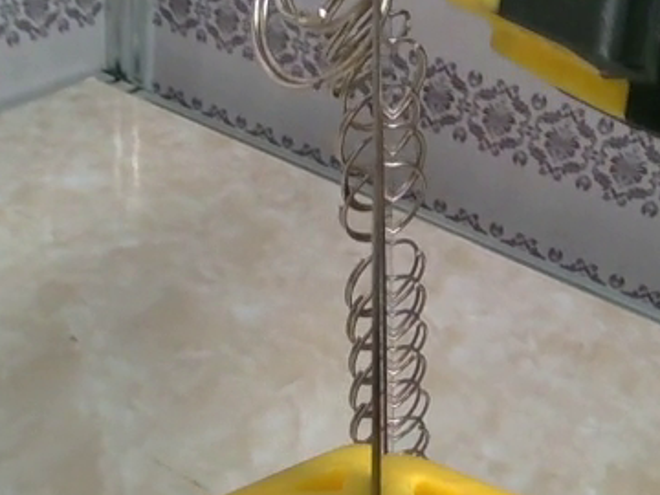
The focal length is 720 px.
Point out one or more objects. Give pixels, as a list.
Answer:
- keyring (380, 200)

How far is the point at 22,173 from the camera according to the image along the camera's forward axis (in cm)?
58.6

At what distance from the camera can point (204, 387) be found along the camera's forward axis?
0.433m

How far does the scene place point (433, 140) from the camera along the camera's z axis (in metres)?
0.679

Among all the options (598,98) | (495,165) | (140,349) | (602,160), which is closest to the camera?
(598,98)

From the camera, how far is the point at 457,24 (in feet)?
2.021

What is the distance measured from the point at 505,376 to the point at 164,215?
0.284 meters

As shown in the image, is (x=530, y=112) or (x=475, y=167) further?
(x=475, y=167)

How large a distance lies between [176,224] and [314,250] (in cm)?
10.7

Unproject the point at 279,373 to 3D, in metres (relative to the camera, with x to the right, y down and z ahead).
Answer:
(-0.030, 0.077, 0.451)

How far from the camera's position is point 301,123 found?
2.458ft

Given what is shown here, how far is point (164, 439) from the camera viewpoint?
0.400 meters

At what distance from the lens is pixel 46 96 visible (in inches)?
27.42

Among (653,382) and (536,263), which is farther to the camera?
(536,263)

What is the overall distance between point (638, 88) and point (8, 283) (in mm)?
402

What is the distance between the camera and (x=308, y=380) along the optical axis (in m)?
0.448

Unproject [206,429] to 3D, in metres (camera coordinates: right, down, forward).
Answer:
(-0.068, 0.101, 0.408)
